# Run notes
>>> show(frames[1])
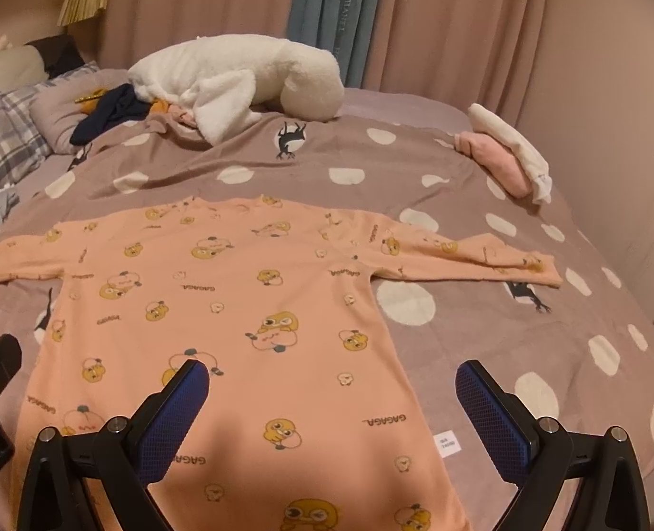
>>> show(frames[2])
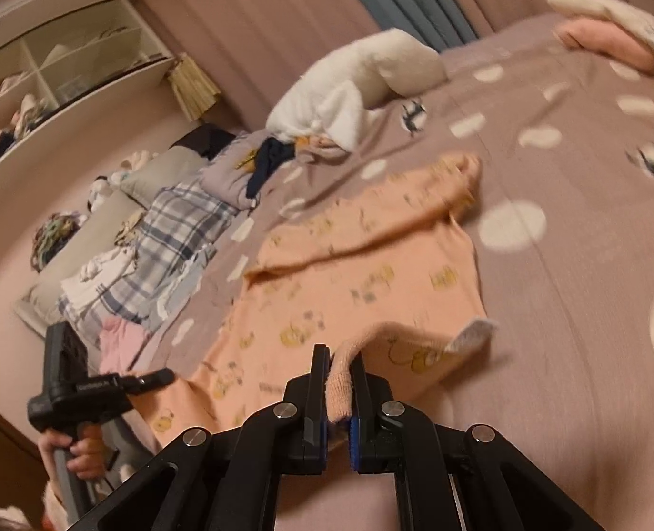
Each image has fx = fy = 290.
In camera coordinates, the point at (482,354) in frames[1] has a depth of 9.9 in.
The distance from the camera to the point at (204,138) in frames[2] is 53.8 in.
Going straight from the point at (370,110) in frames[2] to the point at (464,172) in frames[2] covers 16.6 in.
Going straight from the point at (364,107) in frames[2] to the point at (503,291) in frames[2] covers 21.6 in.
